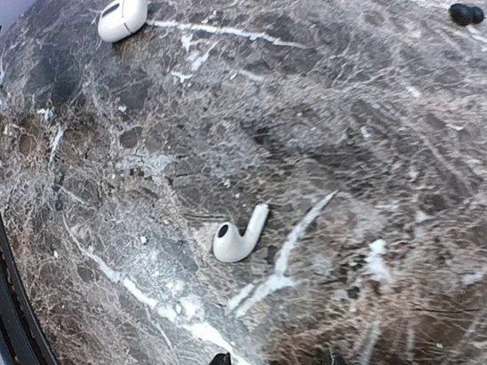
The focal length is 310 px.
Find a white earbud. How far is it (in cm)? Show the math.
Location: (232, 247)
Edge pixels: (213, 251), (264, 224)
Apparent size = √((264 - 213)² + (251 - 224)²) = 58 px
Real size ≈ 2.7 cm
Depth = focal length · real size / apparent size = 310 · 2.7 / 58 = 14.4 cm
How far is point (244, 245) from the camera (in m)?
0.137
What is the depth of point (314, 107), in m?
0.153
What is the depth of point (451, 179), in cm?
13.0
